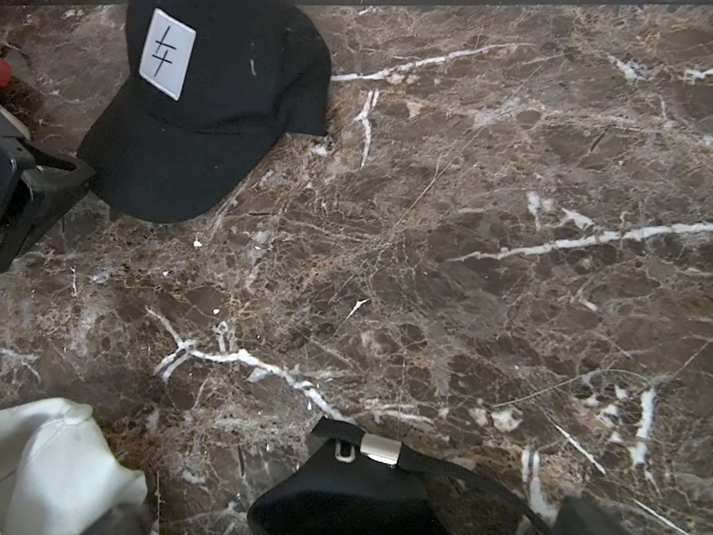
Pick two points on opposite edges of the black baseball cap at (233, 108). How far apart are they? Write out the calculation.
True size ≈ 14.9 cm
Endpoints: (129, 74), (312, 134)
Apparent size = √((312 − 129)² + (134 − 74)²) = 193 px
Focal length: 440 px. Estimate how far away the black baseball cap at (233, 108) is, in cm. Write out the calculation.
Depth = focal length × true size ÷ apparent size = 440 × 14.9 ÷ 193 = 34.0 cm
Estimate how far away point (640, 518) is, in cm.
22.1
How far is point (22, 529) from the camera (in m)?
0.21
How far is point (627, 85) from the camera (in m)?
0.32
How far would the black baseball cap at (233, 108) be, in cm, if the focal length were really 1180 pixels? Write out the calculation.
Depth = focal length × true size ÷ apparent size = 1180 × 14.9 ÷ 193 = 91.1 cm
